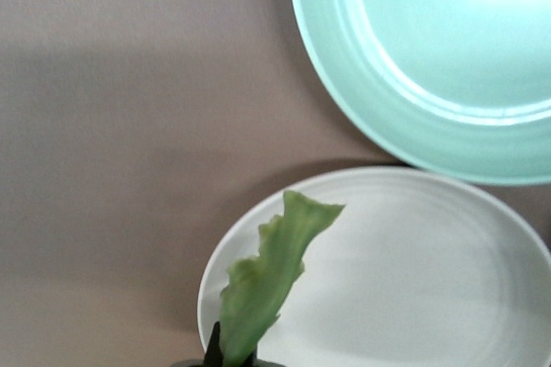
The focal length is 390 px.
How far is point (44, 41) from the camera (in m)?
0.204
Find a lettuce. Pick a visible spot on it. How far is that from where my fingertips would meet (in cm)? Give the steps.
Where the fingertips would meet: pixel (235, 357), depth ~ 16.4 cm
Lettuce: pixel (273, 276), depth ~ 13.0 cm
Ahead = object depth - fingertip depth = 13.0 - 16.4 = -3.4 cm
Right of the fingertips ~ 1.5 cm
Down from the fingertips ~ -4.0 cm
Total distance = sqrt(ahead**2 + right**2 + down**2) = sqrt((-3.4)**2 + 1.5**2 + (-4.0)**2) = 5.5 cm
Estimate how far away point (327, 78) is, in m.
0.166
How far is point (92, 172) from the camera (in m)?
0.231
